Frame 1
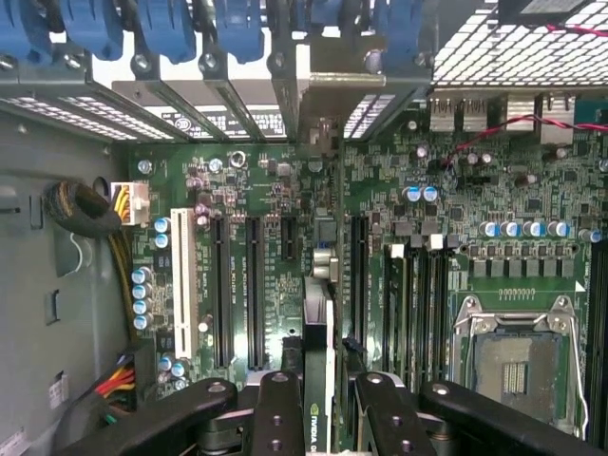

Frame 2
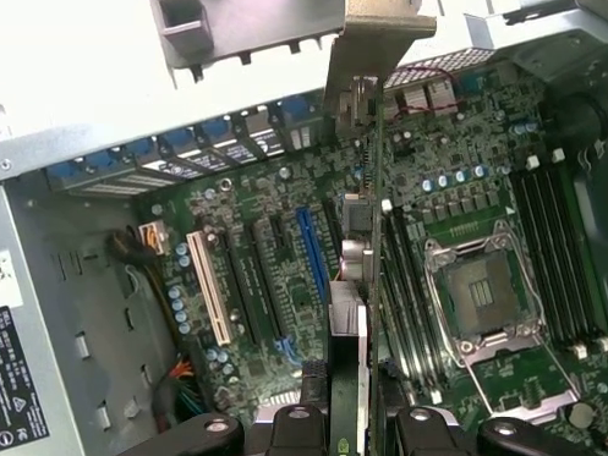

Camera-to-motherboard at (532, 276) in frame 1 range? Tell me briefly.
Approximately 221 millimetres.
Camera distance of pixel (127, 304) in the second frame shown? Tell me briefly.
322 millimetres from the camera.
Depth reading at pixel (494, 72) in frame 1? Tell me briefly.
Depth: 158 millimetres.
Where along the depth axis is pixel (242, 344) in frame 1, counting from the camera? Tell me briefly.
226 millimetres from the camera.
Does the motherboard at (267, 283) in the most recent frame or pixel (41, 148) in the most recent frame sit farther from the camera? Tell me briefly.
Farther: the motherboard at (267, 283) in the most recent frame
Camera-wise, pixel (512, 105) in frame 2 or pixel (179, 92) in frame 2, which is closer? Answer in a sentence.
Pixel (179, 92) in frame 2 is the nearer one.
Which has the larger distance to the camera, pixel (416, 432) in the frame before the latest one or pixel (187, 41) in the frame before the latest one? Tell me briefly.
Farther: pixel (187, 41) in the frame before the latest one
